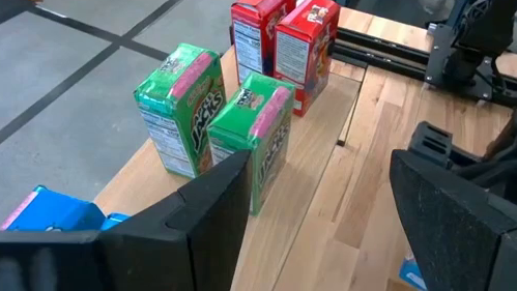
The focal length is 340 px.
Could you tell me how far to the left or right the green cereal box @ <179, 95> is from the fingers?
Left by 10.3 centimetres
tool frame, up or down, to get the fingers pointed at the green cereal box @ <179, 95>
Down
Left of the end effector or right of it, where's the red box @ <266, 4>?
Left
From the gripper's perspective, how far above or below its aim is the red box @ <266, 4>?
Up by 3.7 centimetres
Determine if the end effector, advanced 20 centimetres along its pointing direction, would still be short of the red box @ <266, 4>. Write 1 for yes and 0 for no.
1
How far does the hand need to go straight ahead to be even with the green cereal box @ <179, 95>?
15.7 centimetres
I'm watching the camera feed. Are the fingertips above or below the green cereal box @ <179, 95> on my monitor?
Below
